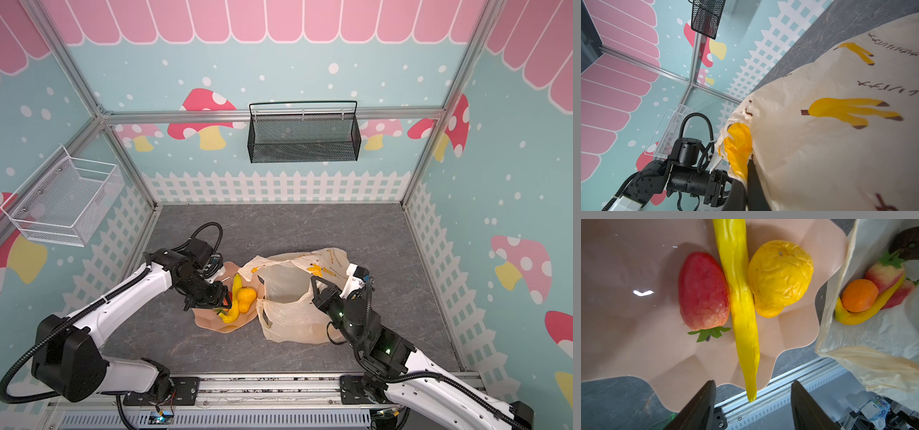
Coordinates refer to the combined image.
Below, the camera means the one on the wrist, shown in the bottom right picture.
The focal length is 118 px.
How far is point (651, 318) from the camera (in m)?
0.12
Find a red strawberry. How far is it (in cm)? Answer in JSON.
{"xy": [703, 291], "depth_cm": 11.4}
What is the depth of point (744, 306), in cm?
14.0
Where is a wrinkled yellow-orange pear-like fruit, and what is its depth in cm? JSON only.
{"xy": [780, 277], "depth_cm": 9.9}
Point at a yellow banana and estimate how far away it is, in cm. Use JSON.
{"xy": [738, 291], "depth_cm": 13.2}
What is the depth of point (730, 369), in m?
0.16
